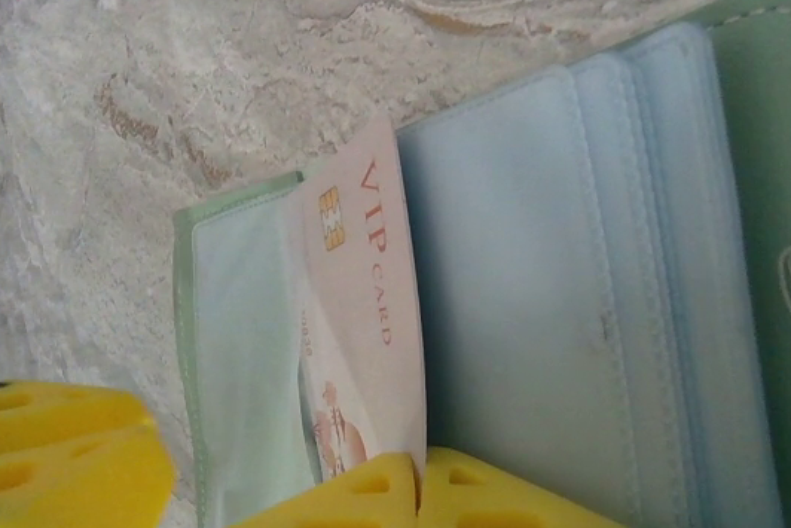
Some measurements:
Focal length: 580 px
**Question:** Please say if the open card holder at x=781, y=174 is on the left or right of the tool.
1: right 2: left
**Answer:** 1

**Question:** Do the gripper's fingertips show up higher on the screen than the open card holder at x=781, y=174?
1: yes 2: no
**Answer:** 2

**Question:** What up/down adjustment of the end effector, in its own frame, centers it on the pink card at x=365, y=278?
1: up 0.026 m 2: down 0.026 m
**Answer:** 1

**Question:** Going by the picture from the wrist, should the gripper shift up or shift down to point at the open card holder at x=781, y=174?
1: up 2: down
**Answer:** 1

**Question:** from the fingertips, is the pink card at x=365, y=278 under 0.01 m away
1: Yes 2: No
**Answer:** 2

